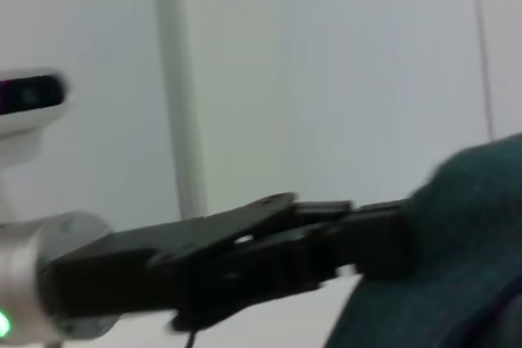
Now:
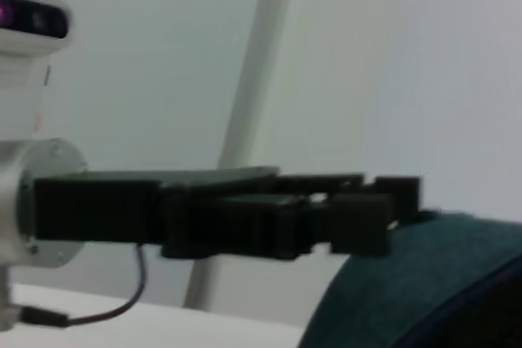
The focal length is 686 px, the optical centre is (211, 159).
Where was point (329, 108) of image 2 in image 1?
[259, 80]
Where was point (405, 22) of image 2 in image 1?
out of view
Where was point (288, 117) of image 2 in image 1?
[226, 102]
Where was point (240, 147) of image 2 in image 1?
[194, 145]
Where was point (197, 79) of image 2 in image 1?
[131, 98]
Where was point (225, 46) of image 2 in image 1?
[146, 59]
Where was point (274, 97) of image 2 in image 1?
[207, 89]
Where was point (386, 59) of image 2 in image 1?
[293, 19]
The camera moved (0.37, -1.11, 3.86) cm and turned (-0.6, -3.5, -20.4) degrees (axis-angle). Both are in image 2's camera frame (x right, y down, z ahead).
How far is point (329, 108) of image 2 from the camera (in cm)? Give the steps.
In image 1: (259, 80)
Lens distortion: small
With the camera's turn undone = (259, 80) rotated by (0.6, 3.5, 20.4) degrees = (327, 102)
Disparity in y = 102 - 108 = -6 px, too small to triangulate
Estimated depth ≈ 90.4 cm
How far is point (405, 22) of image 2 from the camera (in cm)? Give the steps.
In image 1: out of view, so can't triangulate
Estimated depth ≈ 78.4 cm
